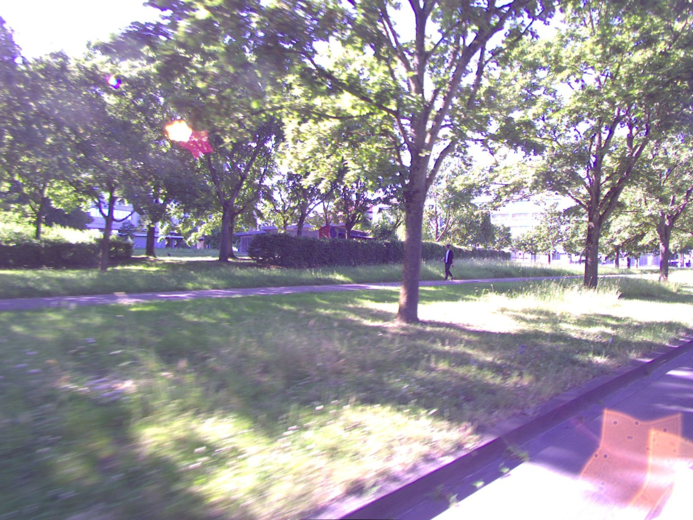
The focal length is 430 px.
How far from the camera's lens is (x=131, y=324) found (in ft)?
21.5

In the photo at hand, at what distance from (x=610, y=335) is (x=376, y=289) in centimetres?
736

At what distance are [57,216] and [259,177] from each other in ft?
74.3

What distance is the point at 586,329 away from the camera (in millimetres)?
7721

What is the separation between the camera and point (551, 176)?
36.5 feet

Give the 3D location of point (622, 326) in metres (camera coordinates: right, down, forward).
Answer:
(5.26, 1.21, 8.12)

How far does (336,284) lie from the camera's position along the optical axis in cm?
1638

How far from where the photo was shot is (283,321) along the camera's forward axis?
26.2ft

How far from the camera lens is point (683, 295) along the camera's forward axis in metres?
14.4

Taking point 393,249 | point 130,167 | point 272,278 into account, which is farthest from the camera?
point 393,249

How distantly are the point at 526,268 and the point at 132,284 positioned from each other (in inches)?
951

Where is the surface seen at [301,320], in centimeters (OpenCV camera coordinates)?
(-82, 107, 791)

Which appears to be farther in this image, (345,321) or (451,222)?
(451,222)

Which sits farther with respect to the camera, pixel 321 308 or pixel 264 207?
pixel 264 207

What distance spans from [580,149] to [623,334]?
22.8ft

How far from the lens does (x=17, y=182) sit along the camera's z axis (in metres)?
22.6

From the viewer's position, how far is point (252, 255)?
23.1 m

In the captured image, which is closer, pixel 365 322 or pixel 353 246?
pixel 365 322

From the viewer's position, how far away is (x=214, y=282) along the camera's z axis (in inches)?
558

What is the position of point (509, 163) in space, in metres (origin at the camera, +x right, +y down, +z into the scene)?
(6.01, -3.41, 15.70)

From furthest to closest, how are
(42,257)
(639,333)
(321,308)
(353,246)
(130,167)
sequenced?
(353,246) → (42,257) → (130,167) → (321,308) → (639,333)

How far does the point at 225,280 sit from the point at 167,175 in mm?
5252

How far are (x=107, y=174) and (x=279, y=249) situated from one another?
8936 mm
